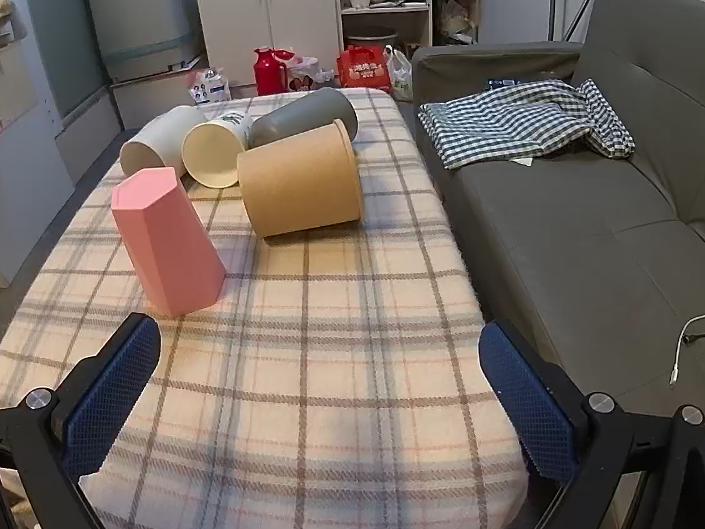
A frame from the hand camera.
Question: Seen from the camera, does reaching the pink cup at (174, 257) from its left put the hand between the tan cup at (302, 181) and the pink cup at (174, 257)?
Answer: no

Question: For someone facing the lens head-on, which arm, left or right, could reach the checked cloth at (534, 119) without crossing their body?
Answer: left

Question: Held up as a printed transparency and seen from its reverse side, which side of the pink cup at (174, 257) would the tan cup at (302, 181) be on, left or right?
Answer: left

